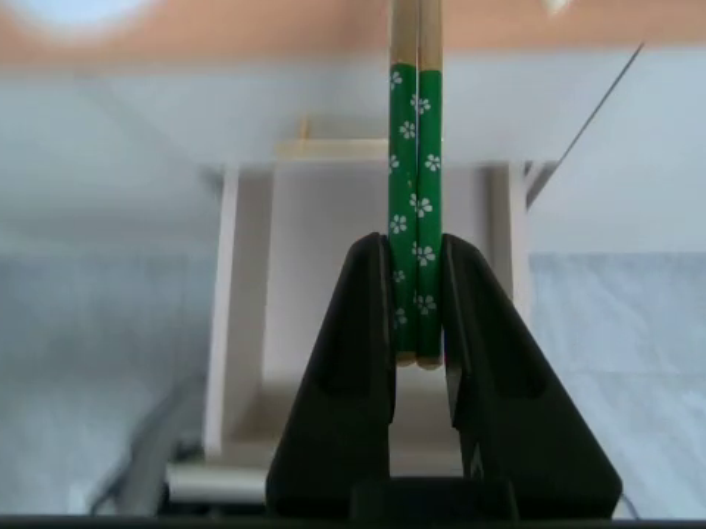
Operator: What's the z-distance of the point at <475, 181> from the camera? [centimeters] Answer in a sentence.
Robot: The depth is 67.5 cm.
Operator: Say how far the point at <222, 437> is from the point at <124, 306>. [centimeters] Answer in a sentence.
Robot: The distance is about 69.8 cm.
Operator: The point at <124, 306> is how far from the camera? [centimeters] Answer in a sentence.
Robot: It's roughly 113.1 cm from the lens.
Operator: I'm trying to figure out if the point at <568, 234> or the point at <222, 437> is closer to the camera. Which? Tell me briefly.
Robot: The point at <222, 437>, by the look of it.
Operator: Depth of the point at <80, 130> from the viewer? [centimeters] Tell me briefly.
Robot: About 46.3 cm.
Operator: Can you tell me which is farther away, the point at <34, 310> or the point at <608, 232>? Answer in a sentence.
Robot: The farther one is the point at <34, 310>.
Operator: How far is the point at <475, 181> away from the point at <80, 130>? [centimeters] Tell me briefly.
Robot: About 48.0 cm.
